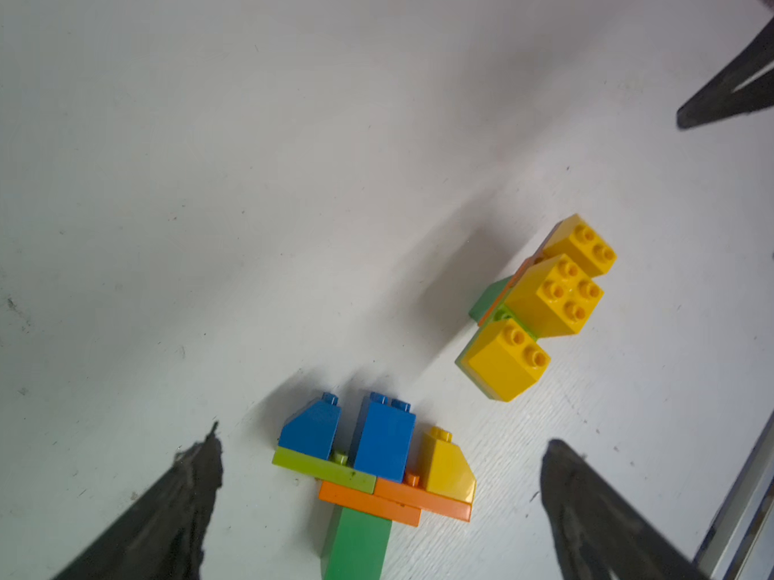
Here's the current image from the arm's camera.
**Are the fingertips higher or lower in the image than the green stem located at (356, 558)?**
The fingertips are higher in the image.

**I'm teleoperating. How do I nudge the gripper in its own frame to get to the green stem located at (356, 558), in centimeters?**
In gripper coordinates, the offset from the fingertips to the green stem located at (356, 558) is 1.4 cm to the left, 16.4 cm down and 5.9 cm forward.

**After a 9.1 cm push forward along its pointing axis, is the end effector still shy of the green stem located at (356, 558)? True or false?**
false

